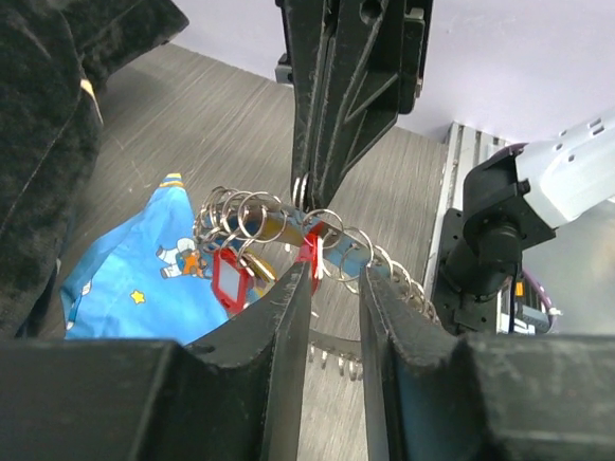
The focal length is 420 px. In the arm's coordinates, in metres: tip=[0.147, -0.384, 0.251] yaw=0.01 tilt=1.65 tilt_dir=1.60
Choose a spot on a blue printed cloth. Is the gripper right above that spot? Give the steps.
Blue printed cloth: pixel (140, 283)
Where the gripper would land: (272, 455)
Offset right in the picture ~ -0.130 m
Offset up in the picture ~ 0.116 m
Picture right, in the arm's axes = (cos(yaw), sin(yaw)) = (cos(0.01), sin(0.01)) = (1.000, 0.010)
Picture up, in the arm's axes = (-sin(yaw), cos(yaw)) = (-0.010, 1.000)
Move = offset right * picture right + offset up * picture up = -0.130 * (1.000, 0.010) + 0.116 * (-0.010, 1.000) = (-0.131, 0.115) m
New position = tip + move = (0.147, -0.384) + (-0.131, 0.115) = (0.016, -0.269) m
Length of the move = sqrt((-0.131)**2 + 0.115**2) = 0.174 m
Lined up (within 0.02 m)? 0.174 >= 0.02, so no
